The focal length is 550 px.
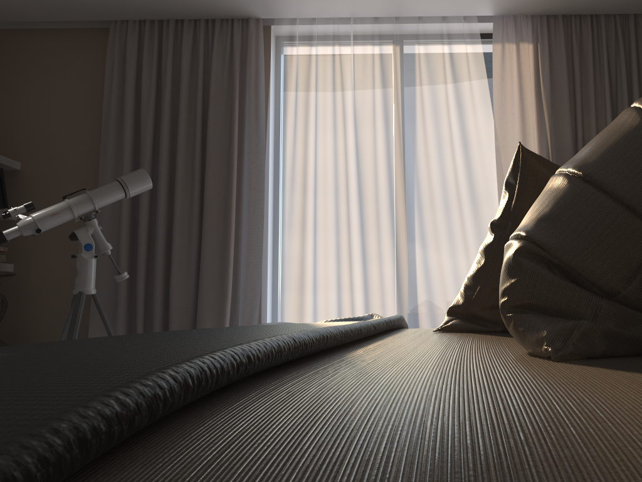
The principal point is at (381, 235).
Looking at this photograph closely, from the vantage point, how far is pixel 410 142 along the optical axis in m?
3.52

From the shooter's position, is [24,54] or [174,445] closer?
[174,445]

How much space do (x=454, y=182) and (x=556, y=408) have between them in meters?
3.13

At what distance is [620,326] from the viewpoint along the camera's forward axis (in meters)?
0.65

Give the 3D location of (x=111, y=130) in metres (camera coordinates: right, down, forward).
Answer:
(-1.69, -0.66, 3.46)

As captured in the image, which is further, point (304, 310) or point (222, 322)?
point (304, 310)

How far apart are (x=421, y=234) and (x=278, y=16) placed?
1665 millimetres

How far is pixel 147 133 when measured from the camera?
11.2ft

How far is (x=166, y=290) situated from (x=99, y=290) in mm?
409

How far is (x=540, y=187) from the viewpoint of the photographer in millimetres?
1078

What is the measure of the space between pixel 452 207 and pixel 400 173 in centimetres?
38

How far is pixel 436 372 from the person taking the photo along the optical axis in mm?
521

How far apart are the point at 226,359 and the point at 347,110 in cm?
326

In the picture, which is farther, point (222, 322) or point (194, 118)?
point (194, 118)

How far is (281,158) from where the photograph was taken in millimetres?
3482

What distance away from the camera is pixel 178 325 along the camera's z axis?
319cm

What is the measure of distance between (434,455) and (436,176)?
325 cm

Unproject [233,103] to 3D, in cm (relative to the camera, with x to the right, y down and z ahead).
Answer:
(-92, -82, 342)

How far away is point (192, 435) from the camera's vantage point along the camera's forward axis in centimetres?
33

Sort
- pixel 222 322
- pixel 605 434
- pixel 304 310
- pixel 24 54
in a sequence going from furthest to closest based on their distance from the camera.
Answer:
1. pixel 24 54
2. pixel 304 310
3. pixel 222 322
4. pixel 605 434

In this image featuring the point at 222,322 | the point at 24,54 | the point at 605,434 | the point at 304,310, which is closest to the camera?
the point at 605,434

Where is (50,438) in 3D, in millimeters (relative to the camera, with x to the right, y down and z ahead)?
(-154, 94, 257)

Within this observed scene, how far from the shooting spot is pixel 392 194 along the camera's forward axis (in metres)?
3.44
